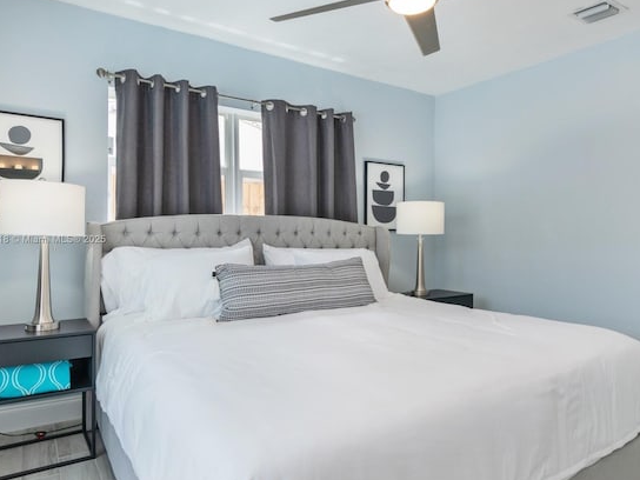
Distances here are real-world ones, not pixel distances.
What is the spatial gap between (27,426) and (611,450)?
9.76 feet

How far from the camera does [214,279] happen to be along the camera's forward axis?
2569 mm

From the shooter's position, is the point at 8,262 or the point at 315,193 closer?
the point at 8,262

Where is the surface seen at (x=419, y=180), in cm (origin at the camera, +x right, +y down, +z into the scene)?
(99, -59, 447)

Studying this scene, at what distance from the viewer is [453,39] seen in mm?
3243

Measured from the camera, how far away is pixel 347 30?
3125mm

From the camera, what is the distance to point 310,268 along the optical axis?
273cm

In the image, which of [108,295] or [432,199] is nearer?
[108,295]

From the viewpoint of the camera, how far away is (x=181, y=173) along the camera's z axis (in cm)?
303

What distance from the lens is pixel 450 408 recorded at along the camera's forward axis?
48.7 inches

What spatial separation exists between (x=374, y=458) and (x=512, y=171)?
11.2 ft

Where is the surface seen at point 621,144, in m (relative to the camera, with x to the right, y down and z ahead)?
(2.14, -0.68, 3.16)

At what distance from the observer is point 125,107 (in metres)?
2.87

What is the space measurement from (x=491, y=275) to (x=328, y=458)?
11.3 feet

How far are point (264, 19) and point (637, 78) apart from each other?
2.58 metres

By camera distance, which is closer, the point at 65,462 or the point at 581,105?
the point at 65,462

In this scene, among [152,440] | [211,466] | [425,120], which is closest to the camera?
[211,466]

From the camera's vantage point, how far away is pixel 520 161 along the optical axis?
383 cm

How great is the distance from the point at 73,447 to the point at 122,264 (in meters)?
1.02

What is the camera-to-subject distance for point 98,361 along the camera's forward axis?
2.34 meters

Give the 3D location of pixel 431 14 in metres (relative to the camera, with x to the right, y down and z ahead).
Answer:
(0.53, -1.07, 2.14)

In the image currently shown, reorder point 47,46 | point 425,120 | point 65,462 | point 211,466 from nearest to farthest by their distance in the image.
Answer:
point 211,466
point 65,462
point 47,46
point 425,120

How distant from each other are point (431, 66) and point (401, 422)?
11.0ft
